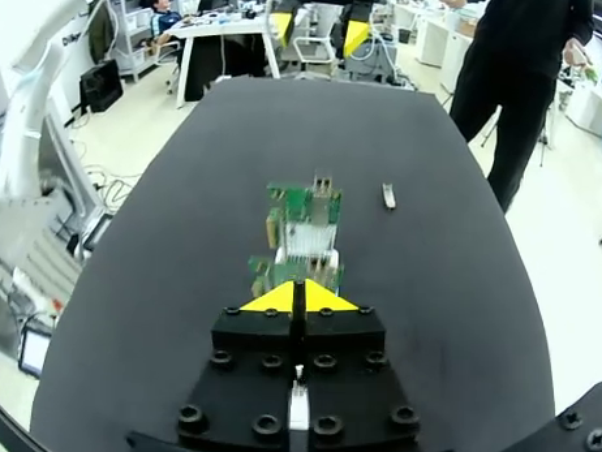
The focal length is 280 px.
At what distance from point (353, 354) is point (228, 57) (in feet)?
8.685

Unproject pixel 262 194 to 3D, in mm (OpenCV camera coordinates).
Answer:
(-61, -49, 435)

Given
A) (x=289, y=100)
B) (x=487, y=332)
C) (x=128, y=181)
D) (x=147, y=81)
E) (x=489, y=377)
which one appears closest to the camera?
(x=489, y=377)

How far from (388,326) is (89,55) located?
4.101m

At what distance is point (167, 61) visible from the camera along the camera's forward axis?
243.8 centimetres

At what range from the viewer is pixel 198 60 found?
206.5cm

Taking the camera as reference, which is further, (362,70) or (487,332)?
(362,70)

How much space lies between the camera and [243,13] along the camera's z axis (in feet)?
6.171

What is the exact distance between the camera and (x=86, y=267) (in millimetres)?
333

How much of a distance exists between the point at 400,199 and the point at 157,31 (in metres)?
3.019

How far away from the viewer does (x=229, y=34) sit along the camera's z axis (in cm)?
201.5

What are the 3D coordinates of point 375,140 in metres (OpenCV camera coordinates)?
(0.154, -0.174, 0.531)

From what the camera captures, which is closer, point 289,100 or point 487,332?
point 487,332

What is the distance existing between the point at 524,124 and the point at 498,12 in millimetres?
440

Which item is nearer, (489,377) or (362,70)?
(489,377)

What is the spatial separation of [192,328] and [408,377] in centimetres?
24.9

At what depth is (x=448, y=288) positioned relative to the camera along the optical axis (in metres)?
0.319

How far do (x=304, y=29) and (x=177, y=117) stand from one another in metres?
1.453

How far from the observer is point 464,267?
1.102ft

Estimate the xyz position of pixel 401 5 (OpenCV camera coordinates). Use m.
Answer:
(1.868, -3.965, 3.592)

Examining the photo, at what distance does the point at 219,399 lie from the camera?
56 millimetres

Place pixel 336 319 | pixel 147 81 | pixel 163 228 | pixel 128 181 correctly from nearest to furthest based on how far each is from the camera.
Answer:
pixel 336 319
pixel 163 228
pixel 128 181
pixel 147 81

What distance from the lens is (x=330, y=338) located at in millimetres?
77
